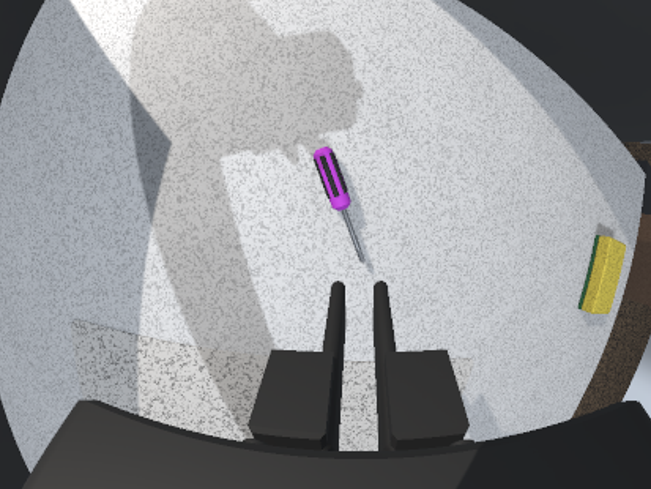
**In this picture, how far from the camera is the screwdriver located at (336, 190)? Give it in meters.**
0.192

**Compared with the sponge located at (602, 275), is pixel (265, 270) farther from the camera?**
no

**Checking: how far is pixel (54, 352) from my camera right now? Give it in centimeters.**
17.8

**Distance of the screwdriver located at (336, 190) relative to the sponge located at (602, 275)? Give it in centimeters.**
34.8

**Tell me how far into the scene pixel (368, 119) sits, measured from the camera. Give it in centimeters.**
20.2

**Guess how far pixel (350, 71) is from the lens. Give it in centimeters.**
19.3

